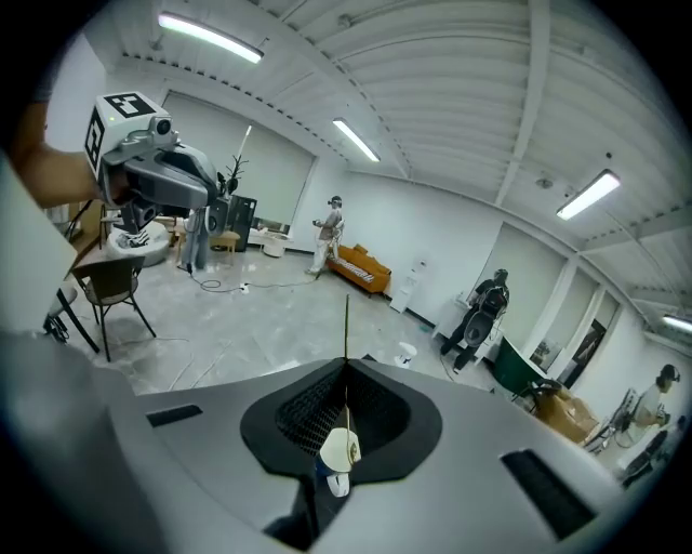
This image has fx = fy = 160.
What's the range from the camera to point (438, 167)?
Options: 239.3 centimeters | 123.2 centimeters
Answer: 239.3 centimeters
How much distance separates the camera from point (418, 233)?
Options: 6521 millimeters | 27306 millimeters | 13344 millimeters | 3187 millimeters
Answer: 3187 millimeters
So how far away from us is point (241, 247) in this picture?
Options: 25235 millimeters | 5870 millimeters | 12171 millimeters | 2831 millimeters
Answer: 2831 millimeters
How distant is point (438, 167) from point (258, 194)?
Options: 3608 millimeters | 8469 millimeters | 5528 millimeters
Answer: 3608 millimeters
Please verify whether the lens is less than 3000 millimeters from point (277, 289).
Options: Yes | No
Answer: Yes
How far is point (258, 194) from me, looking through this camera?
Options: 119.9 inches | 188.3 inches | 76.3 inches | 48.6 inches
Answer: 119.9 inches
